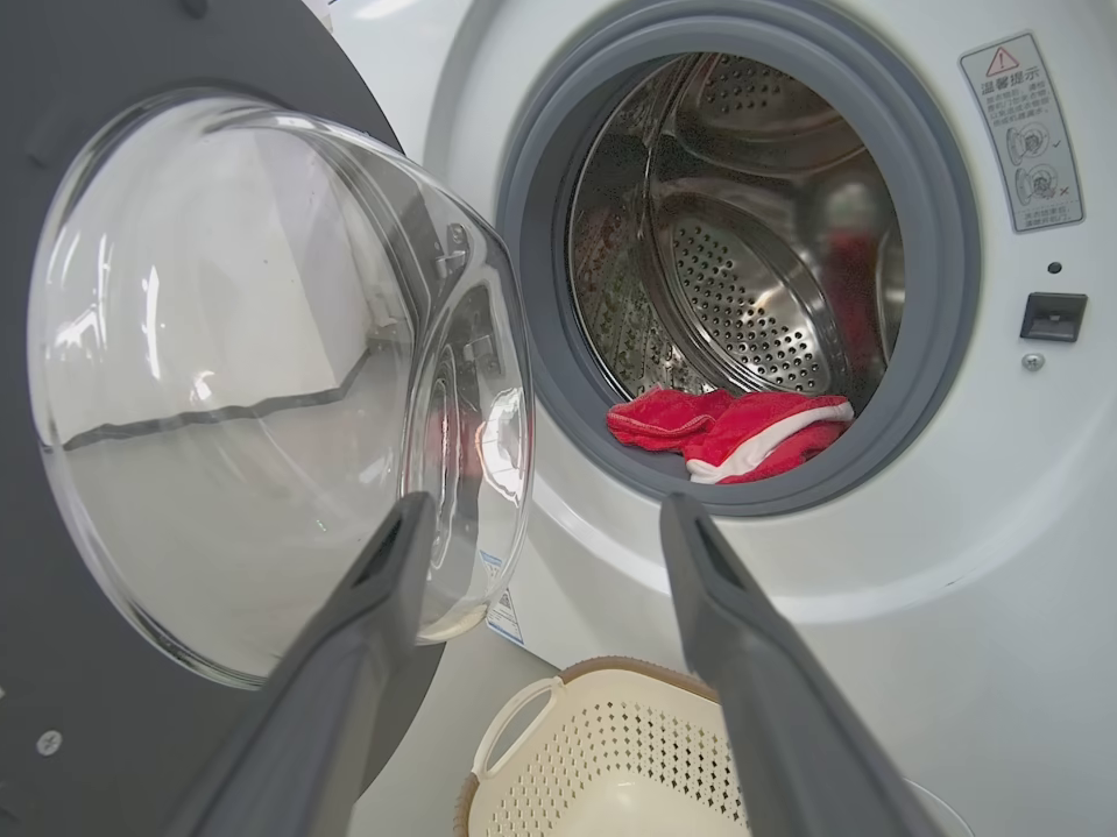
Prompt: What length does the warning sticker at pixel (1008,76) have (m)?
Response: ~0.081 m

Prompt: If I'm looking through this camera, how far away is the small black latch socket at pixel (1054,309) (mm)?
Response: ~251 mm

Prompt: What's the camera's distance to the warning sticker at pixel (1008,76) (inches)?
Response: ~9.0 in

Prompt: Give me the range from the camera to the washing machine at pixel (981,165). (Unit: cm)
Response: ~24.9 cm

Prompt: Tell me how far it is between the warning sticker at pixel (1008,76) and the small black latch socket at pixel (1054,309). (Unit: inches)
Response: ~4.1 in

